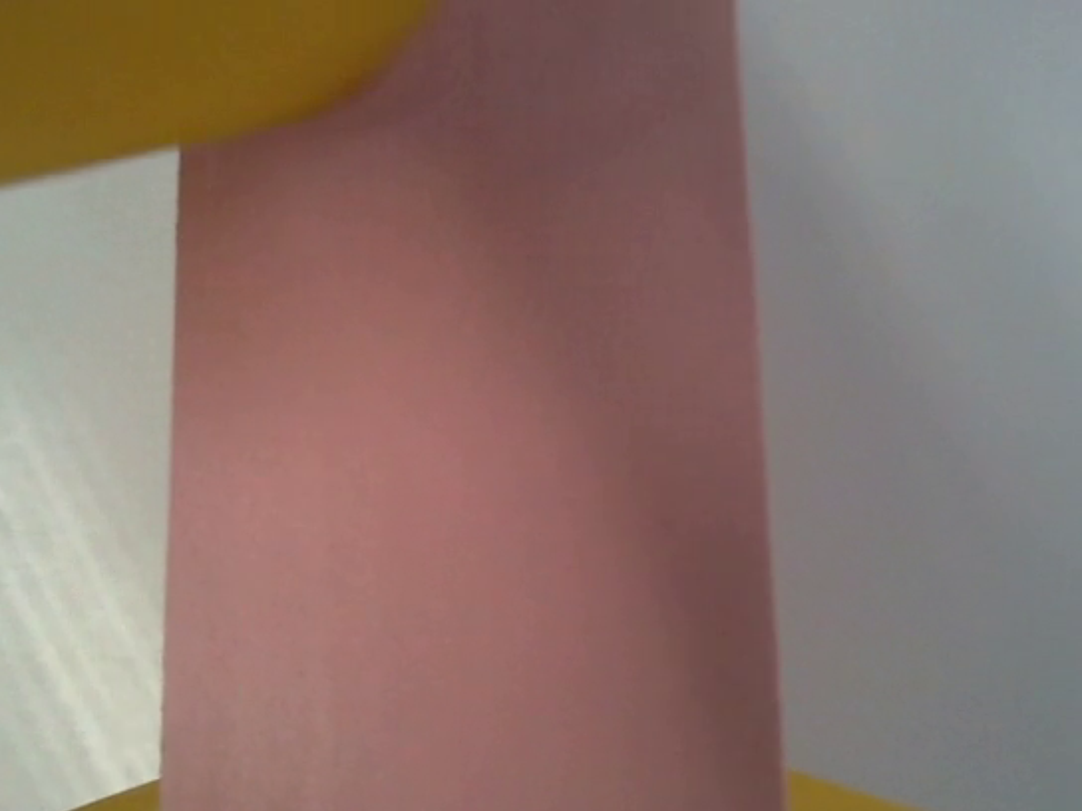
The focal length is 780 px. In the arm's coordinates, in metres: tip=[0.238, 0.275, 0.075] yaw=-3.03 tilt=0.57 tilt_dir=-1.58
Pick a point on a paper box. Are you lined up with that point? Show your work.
Paper box: at (464, 497)
Spot straight below the gripper: (505, 771)
Offset right in the picture ≈ -0.006 m
Offset up in the picture ≈ 0.030 m
Picture right, in the arm's axes = (cos(yaw), sin(yaw)) = (cos(-3.03), sin(-3.03)) = (-0.994, -0.111)
Picture up, in the arm's axes = (-sin(yaw), cos(yaw)) = (0.111, -0.994)
Move = offset right × picture right + offset up × picture up = -0.006 × (-0.994, -0.111) + 0.030 × (0.111, -0.994) = (0.009, -0.029) m
New position = tip + move = (0.238, 0.275) + (0.009, -0.029) = (0.247, 0.246) m
Distance to move = √(0.009² + (-0.029)²) = 0.030 m
Lined up (within 0.02 m)? 0.030 ≥ 0.02, so no
